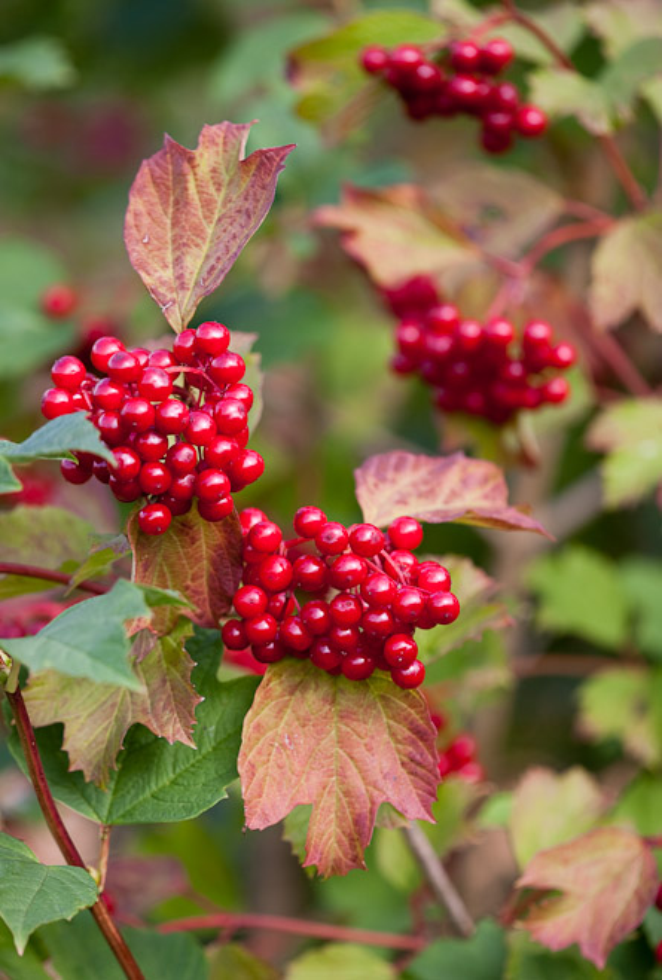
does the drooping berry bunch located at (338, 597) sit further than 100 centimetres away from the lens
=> No.
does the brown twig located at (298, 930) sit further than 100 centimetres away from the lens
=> No.
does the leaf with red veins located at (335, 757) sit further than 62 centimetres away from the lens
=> No.
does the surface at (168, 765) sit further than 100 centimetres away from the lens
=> No.
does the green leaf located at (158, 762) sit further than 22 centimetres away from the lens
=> Yes.
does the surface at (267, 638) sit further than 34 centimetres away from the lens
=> Yes.
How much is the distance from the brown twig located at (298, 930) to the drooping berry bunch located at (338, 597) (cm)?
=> 21.7
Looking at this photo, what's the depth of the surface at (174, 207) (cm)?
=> 45.7
